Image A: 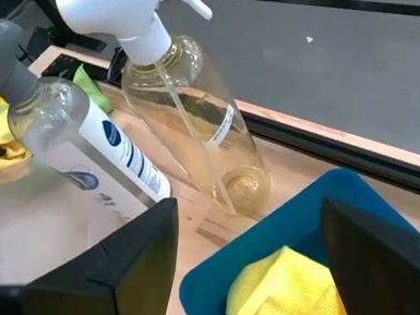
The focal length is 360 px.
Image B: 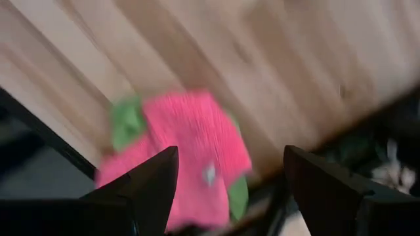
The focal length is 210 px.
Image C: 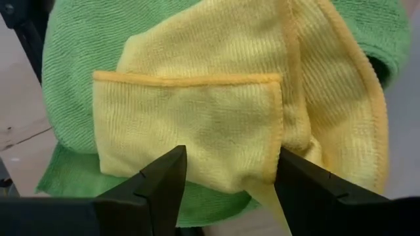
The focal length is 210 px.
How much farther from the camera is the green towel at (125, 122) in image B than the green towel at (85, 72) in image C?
11.0 cm

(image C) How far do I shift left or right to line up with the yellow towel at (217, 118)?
Left 0.8 cm

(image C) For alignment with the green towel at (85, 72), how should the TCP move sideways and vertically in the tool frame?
Left 10.0 cm, up 3.6 cm

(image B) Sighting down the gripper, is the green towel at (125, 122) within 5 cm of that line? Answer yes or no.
No

